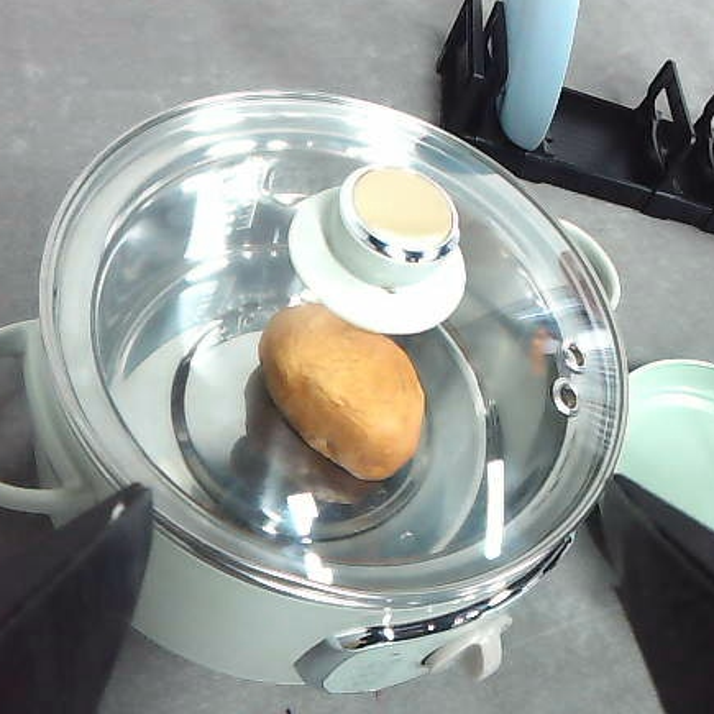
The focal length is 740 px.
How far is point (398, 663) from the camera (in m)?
0.289
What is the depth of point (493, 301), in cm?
39.7
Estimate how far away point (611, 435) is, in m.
0.311
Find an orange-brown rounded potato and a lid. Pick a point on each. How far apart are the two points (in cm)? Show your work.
Orange-brown rounded potato: at (340, 381), depth ≈ 33.4 cm
Lid: at (168, 270), depth ≈ 35.8 cm
Offset in the image plane ≈ 9.9 cm
Depth offset = 35.8 - 33.4 = 2.4 cm
Distance = √(offset in the image plane² + depth offset²) = √(9.9² + 2.4²) = 10.2 cm
